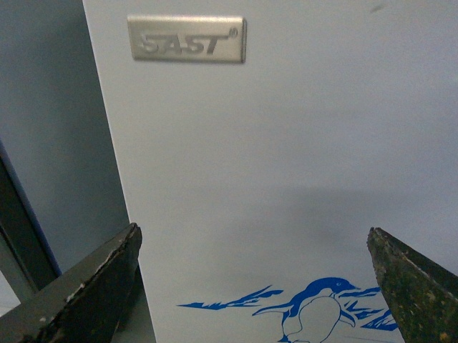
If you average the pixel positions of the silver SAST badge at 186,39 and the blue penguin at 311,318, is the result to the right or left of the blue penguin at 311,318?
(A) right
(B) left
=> (B)
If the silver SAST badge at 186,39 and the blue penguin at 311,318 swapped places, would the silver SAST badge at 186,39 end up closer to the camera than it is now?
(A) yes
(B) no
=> (B)
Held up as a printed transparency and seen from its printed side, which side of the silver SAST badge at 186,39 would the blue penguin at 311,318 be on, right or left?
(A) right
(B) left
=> (A)
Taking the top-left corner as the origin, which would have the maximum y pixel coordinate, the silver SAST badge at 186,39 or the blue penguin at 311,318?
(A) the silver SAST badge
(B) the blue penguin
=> (B)
